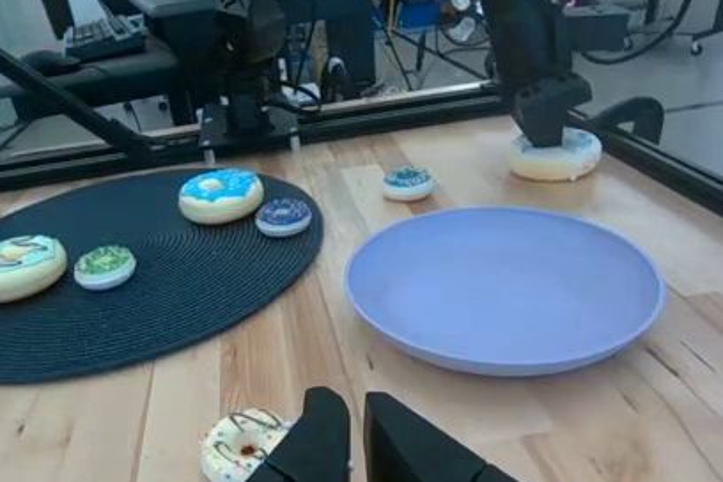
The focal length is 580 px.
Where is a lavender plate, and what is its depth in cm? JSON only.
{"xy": [504, 291], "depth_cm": 39.3}
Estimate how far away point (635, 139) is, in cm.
58.1
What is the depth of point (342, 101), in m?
0.799
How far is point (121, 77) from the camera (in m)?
0.976
